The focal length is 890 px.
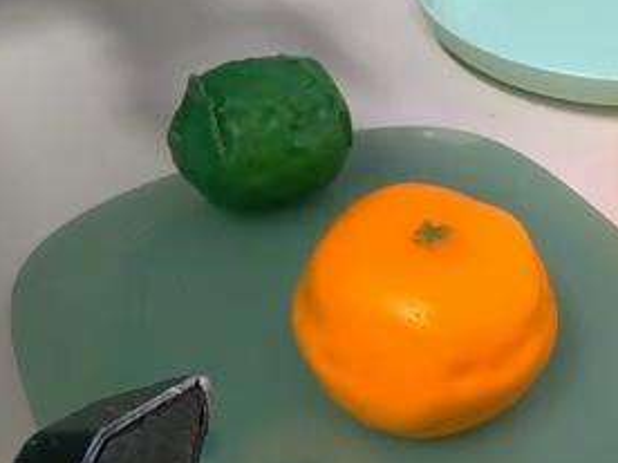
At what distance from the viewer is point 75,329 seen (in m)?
0.300

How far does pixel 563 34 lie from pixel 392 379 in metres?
0.294

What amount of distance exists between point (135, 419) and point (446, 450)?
0.601ft

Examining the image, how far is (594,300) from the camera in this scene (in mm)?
297

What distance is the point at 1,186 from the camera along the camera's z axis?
36.9 cm

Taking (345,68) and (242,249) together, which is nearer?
(242,249)

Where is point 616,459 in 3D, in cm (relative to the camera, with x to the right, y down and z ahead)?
(8.9, 6.6, 24.3)

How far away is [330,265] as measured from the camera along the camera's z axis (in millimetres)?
240

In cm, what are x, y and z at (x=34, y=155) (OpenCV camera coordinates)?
(-11.0, -3.0, 38.5)

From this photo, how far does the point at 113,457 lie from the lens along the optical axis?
0.246ft

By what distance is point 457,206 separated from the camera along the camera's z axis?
25.0 cm

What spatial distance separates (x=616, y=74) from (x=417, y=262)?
0.793 ft

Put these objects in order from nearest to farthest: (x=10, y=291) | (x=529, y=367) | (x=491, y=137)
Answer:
1. (x=529, y=367)
2. (x=10, y=291)
3. (x=491, y=137)

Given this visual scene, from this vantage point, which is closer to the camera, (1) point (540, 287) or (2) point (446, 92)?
(1) point (540, 287)

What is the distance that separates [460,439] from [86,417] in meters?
0.188

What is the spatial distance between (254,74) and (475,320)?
14.4 cm

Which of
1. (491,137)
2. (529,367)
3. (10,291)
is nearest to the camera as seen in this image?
(529,367)

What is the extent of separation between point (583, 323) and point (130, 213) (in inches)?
6.82

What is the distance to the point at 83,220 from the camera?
34.7 cm

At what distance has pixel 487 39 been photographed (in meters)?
0.454

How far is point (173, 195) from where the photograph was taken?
1.171ft

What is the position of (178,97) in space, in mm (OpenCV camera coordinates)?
(-57, -58, 416)
